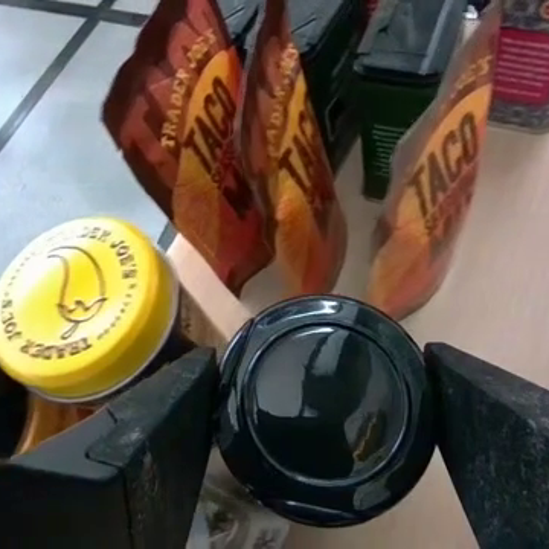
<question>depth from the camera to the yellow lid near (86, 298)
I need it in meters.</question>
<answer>0.123</answer>
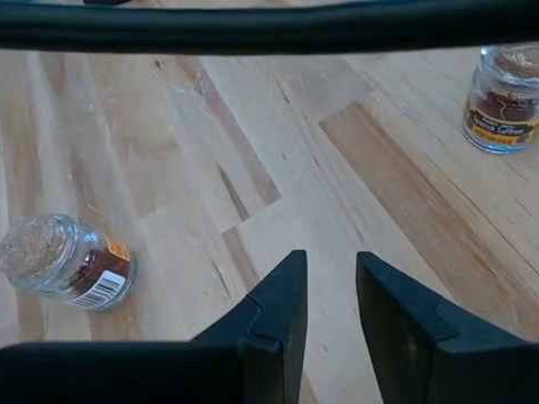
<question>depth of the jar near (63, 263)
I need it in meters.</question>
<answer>0.171</answer>
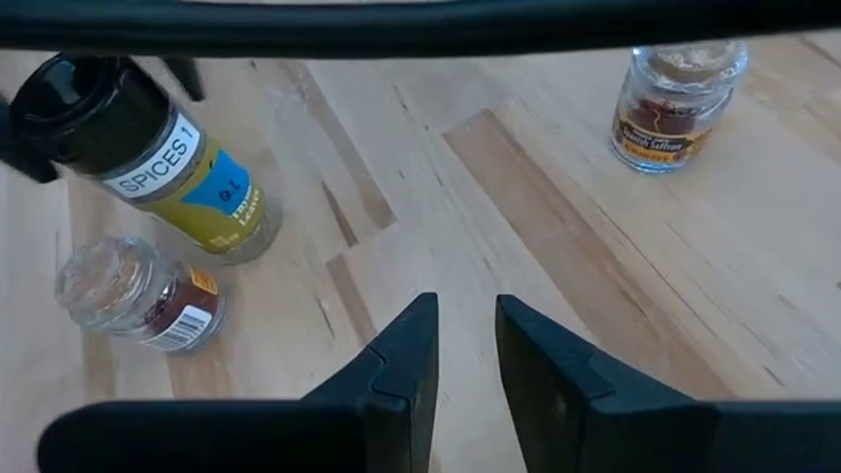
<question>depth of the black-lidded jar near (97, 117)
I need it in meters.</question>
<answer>0.135</answer>
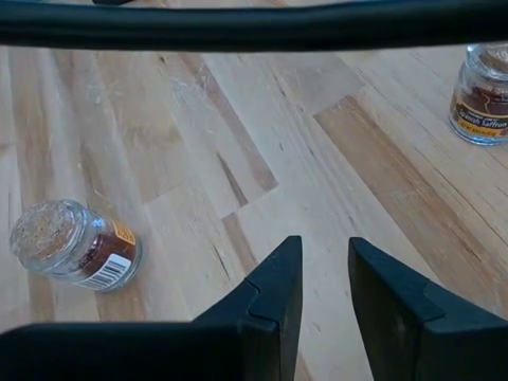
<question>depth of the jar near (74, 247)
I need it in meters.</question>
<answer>0.172</answer>
